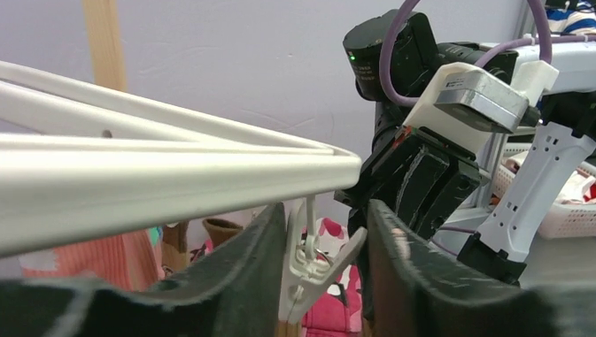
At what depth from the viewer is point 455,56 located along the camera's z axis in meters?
0.315

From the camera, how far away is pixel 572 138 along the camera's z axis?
45.5 cm

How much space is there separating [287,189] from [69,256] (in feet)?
0.904

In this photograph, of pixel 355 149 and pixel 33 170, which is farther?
pixel 355 149

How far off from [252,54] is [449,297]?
0.613 metres

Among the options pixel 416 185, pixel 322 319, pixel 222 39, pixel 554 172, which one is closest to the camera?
pixel 416 185

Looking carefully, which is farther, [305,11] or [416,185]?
[305,11]

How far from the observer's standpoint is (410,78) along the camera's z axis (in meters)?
0.302

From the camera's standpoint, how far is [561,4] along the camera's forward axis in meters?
0.805

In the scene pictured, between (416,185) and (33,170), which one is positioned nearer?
(33,170)

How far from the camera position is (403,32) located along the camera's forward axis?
0.932 feet

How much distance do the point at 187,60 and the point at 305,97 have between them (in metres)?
0.206

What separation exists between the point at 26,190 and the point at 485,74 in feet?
0.699

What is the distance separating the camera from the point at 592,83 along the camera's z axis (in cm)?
41.6

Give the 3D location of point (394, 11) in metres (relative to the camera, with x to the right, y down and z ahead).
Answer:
(0.080, -0.131, 0.307)

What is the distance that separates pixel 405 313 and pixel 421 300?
15mm

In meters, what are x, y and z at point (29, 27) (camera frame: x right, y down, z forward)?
(-0.357, -0.189, 0.534)

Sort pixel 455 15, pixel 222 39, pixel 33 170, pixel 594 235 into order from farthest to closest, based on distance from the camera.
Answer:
pixel 594 235 > pixel 455 15 > pixel 222 39 > pixel 33 170

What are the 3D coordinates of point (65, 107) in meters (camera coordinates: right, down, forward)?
(-0.095, -0.025, 0.164)

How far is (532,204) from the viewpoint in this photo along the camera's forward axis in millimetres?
492

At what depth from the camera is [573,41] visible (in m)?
0.409

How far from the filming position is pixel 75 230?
76 millimetres

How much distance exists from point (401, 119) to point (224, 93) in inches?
15.57
